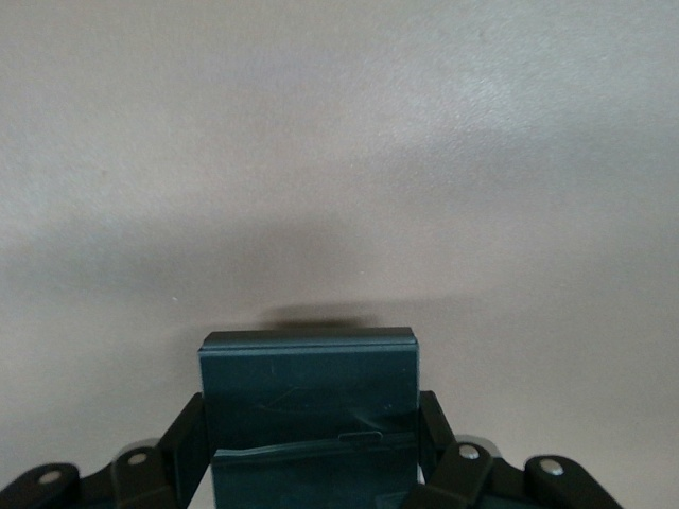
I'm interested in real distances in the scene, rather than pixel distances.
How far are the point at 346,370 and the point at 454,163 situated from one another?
0.295ft

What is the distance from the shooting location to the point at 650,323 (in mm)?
178

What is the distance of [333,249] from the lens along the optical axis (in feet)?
0.537

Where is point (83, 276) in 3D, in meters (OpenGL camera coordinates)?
(-0.101, -0.008, -0.160)

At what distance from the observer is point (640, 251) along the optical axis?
172 mm

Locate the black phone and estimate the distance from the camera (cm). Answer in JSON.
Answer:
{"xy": [308, 408], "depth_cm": 12.9}

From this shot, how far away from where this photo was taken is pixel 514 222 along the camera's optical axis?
166 millimetres

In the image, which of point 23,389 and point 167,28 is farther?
point 23,389

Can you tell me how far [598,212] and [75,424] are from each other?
23.5 cm

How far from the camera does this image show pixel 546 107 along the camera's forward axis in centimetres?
15.9

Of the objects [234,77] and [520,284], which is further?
[520,284]

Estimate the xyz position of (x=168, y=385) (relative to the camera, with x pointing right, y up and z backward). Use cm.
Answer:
(-7.2, -5.4, -17.0)

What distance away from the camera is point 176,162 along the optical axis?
0.506 ft

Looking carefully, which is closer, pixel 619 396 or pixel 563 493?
pixel 563 493

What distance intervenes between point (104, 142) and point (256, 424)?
116 millimetres

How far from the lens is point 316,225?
162mm

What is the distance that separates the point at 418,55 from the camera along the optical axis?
153 mm

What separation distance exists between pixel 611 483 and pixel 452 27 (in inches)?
8.43
